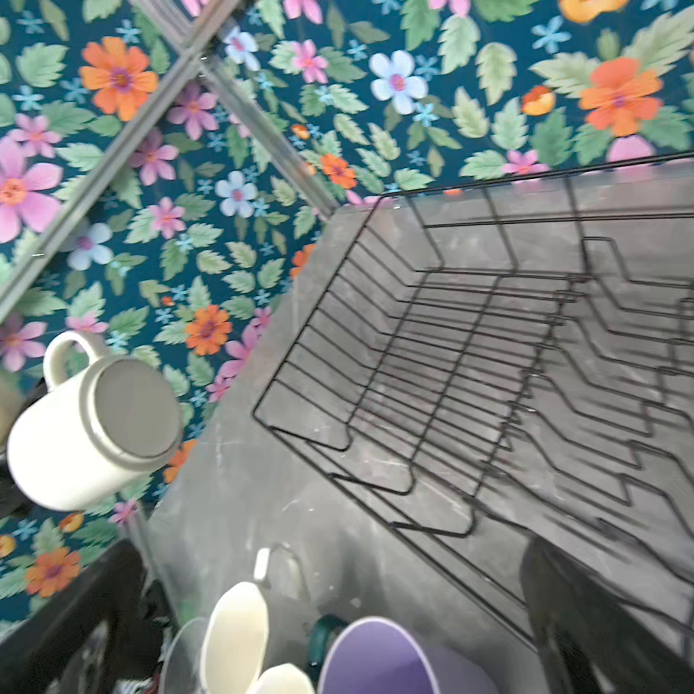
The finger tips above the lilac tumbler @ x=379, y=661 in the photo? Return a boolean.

True.

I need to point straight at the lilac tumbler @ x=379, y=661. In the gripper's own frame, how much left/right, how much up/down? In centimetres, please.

Right: 4 cm / down: 23 cm.

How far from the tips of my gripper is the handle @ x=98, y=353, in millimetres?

243 mm.

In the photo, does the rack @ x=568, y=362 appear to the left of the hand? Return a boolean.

False

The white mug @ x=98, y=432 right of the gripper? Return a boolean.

False

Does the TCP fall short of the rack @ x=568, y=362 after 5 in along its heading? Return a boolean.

True

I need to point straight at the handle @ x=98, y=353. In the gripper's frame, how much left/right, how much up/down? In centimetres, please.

Left: 16 cm / down: 4 cm.

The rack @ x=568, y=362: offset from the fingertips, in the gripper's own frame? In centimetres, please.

Right: 24 cm / down: 10 cm / forward: 27 cm.

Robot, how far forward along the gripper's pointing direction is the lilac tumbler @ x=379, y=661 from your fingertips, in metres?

0.09 m.

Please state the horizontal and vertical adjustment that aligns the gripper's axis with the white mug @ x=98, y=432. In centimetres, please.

Left: 14 cm / down: 7 cm.

